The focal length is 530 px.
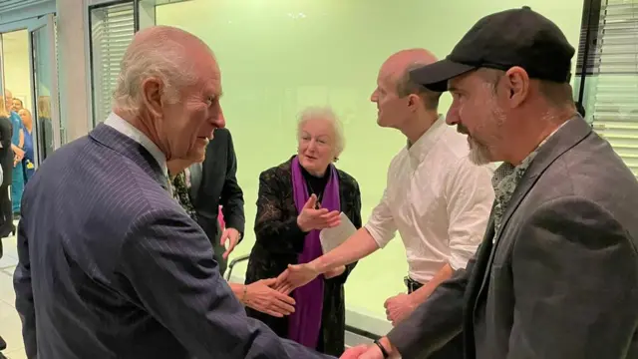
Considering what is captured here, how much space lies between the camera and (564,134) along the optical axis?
3.22ft

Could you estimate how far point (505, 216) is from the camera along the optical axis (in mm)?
1011

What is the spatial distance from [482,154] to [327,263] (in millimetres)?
1100

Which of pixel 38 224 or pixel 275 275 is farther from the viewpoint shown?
pixel 275 275

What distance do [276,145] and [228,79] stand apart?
2.53 feet

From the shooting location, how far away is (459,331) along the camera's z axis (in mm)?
1378

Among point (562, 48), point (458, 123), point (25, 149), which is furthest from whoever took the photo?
point (25, 149)

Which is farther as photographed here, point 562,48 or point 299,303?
point 299,303

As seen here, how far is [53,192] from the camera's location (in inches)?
42.1

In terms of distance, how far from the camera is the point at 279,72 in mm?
4711

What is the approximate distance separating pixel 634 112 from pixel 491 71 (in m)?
1.43

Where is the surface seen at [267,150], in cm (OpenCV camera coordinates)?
(-48, -27, 492)

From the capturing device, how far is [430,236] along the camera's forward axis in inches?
71.7

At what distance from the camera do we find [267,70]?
480 centimetres

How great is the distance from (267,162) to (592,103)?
3181 mm

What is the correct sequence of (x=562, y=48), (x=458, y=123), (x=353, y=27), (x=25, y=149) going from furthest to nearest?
(x=25, y=149) → (x=353, y=27) → (x=458, y=123) → (x=562, y=48)

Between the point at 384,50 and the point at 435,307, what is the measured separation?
10.7ft

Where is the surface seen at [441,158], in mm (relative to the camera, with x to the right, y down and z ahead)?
(410, -72, 1775)

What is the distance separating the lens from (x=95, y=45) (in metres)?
4.17

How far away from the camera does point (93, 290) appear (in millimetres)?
1000

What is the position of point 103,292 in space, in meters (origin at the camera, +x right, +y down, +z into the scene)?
(-0.41, 0.21, 1.00)

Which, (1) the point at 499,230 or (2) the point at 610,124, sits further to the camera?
(2) the point at 610,124

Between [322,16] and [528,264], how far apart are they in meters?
3.84
